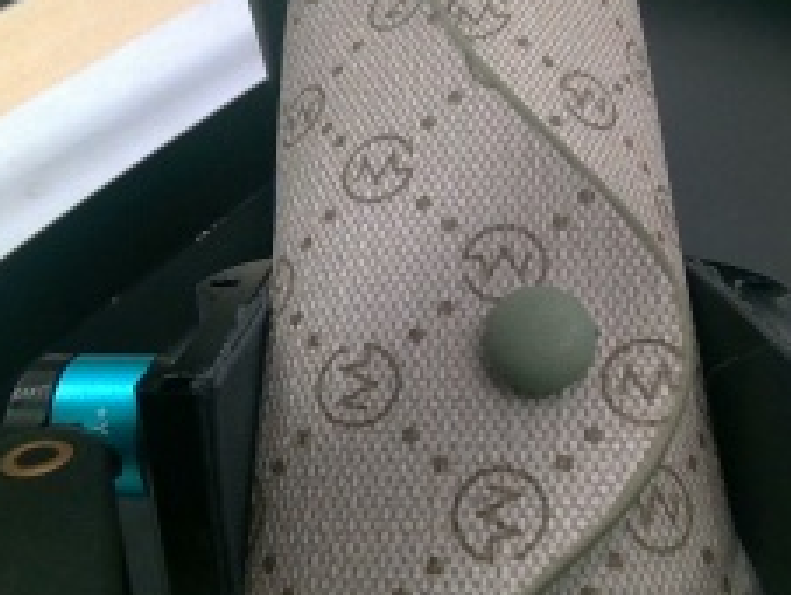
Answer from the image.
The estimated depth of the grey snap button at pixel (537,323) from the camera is nine centimetres.
